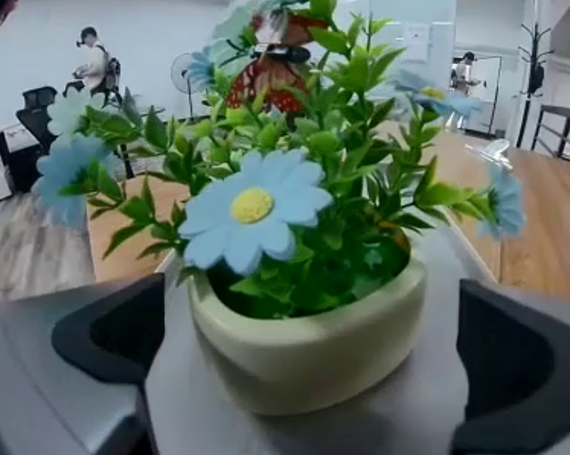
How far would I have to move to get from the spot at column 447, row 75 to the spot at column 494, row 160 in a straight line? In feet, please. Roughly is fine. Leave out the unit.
8

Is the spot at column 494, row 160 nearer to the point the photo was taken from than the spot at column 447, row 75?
Yes

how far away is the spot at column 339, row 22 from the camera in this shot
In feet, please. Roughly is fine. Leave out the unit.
8

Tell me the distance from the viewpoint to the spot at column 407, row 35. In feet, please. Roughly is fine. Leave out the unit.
6

